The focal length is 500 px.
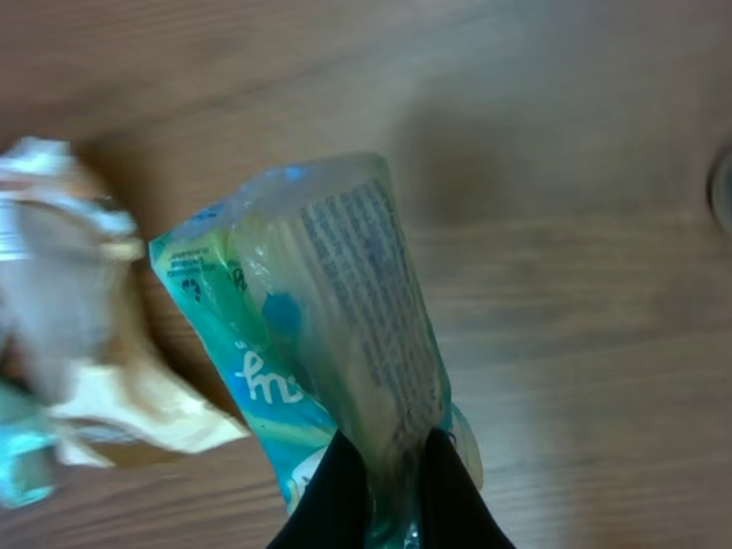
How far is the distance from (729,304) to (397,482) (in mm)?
280

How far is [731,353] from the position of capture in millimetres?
277

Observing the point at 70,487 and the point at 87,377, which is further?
the point at 70,487

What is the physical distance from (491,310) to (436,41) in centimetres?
15.5

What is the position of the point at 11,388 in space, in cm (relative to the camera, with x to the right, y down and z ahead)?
(-24.2, 7.8, 35.8)

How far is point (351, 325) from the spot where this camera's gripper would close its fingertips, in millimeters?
32

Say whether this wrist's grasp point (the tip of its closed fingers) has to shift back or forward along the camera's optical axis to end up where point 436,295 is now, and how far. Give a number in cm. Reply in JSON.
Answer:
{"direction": "forward", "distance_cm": 20.4}

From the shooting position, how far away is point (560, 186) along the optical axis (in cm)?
26.8

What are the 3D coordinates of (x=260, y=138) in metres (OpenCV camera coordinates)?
(-0.060, -0.078, 0.289)

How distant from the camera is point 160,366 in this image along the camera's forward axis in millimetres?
312

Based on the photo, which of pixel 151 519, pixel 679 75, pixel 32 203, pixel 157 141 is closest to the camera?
pixel 679 75

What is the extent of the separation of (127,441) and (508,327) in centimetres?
25.0

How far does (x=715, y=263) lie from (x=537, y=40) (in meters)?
0.160

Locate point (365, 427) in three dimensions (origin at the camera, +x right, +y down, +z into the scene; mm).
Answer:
(0, 24, 78)

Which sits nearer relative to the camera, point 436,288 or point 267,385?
point 267,385

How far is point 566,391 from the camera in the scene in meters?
0.302

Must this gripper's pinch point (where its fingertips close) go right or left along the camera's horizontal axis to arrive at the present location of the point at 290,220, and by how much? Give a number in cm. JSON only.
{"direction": "left", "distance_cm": 1.9}

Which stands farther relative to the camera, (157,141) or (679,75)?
(157,141)

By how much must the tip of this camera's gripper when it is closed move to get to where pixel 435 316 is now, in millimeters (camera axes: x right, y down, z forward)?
(35, -9, 209)

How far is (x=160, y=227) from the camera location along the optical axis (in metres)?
0.317

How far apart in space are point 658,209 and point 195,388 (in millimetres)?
312

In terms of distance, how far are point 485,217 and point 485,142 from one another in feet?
0.137

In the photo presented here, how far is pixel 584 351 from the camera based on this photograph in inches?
11.52

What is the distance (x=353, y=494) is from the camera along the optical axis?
68 millimetres

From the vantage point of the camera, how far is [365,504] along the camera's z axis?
6.8 cm

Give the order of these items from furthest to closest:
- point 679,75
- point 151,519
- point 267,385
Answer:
point 151,519
point 679,75
point 267,385

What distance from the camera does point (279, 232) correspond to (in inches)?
2.90
